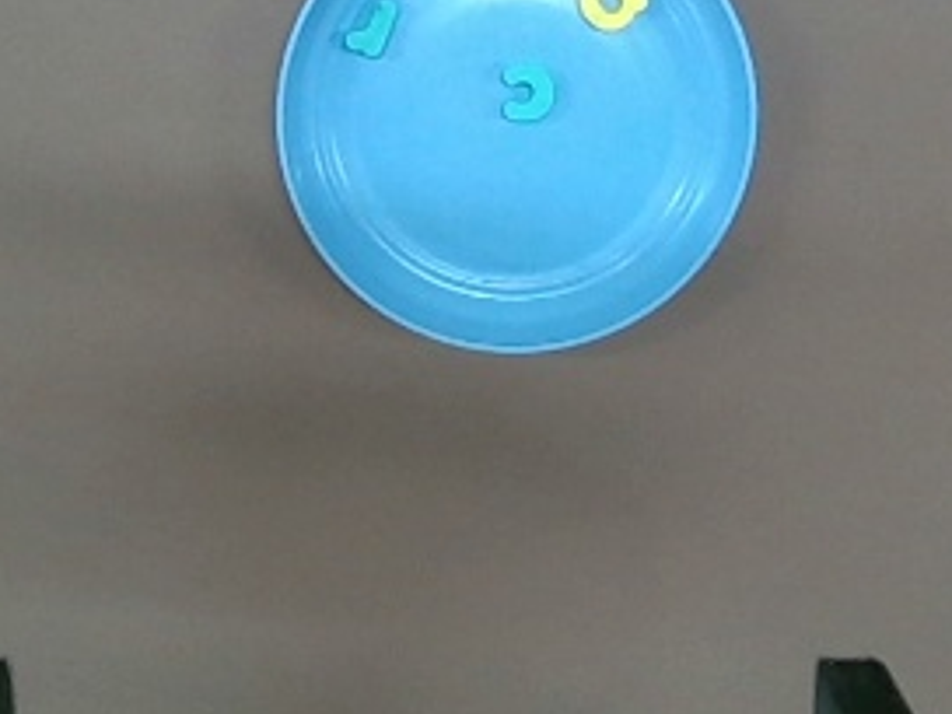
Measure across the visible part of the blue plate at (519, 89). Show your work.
Physical size ≈ 19.7 cm
Edges: (278, 115), (754, 115)
Apparent size = 754 − 278 = 476 px
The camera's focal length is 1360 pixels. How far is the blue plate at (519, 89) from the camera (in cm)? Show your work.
Distance = focal length × physical size / apparent size = 1360 × 19.7 / 476 = 56.3 cm
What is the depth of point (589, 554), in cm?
62.2
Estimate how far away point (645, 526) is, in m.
0.621
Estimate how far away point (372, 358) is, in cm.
60.0
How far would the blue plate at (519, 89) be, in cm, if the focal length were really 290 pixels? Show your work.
Distance = focal length × physical size / apparent size = 290 × 19.7 / 476 = 12.0 cm
